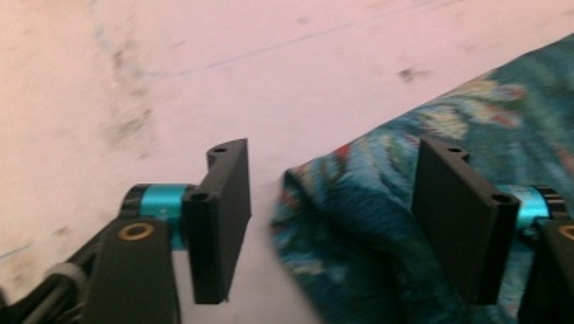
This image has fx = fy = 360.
cloth in view: yes
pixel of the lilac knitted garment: not in this picture
